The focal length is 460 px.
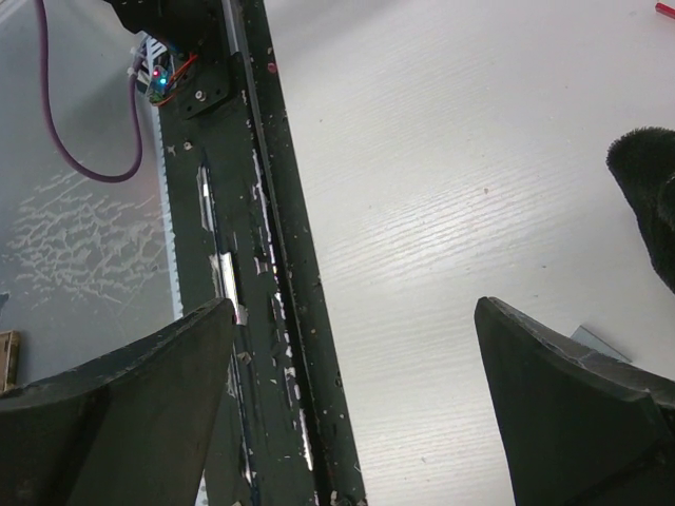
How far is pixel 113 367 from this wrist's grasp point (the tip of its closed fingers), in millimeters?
77

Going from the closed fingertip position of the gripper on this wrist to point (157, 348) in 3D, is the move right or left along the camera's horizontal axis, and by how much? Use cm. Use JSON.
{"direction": "left", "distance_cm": 4.4}

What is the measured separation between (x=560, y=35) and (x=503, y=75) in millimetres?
47

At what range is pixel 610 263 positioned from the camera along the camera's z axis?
287 millimetres

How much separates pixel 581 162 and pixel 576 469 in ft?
0.910

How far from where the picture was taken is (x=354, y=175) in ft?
1.281

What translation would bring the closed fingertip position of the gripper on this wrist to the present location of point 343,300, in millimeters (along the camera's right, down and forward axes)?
(0, 22, 228)

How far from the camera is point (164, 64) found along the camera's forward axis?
0.525 metres

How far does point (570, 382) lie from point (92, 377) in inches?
3.41

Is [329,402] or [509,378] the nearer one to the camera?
[509,378]

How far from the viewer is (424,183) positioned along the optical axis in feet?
1.176

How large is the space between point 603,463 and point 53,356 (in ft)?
1.974

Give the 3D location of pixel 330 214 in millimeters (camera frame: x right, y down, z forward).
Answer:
(-5, -33, 396)

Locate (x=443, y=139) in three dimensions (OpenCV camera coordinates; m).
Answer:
(0.084, -0.090, 0.356)

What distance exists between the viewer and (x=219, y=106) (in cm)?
47.4

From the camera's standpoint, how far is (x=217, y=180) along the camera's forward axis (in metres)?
0.460

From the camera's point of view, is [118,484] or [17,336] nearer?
[118,484]

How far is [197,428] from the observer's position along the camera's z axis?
0.115 metres

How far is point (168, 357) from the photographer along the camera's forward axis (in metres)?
0.098

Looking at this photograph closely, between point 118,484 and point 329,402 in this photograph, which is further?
point 329,402

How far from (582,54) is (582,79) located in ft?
0.063

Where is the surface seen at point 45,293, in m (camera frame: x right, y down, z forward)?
(-0.352, 0.049, 0.564)

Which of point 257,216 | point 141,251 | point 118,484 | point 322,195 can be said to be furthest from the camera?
point 141,251

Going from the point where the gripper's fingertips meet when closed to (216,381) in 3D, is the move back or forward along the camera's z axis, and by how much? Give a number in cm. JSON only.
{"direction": "back", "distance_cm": 1.9}

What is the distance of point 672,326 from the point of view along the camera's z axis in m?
0.266

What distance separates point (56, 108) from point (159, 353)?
0.658 m

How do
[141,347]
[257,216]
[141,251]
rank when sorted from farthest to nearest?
[141,251], [257,216], [141,347]
